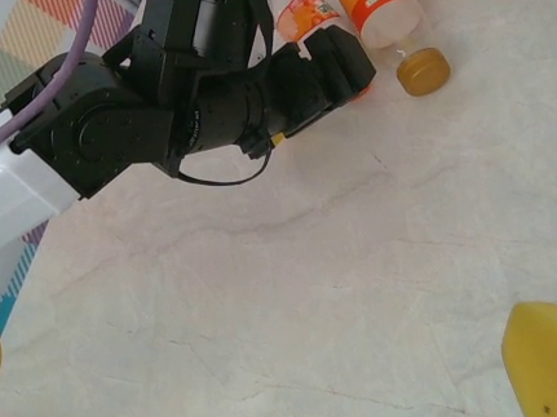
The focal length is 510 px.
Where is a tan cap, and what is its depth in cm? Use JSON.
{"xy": [423, 71], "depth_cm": 40.8}
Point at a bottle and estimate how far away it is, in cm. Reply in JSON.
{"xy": [389, 20], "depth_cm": 44.6}
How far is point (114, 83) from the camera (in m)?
0.29
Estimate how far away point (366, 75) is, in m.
0.40
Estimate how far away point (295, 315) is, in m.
0.44
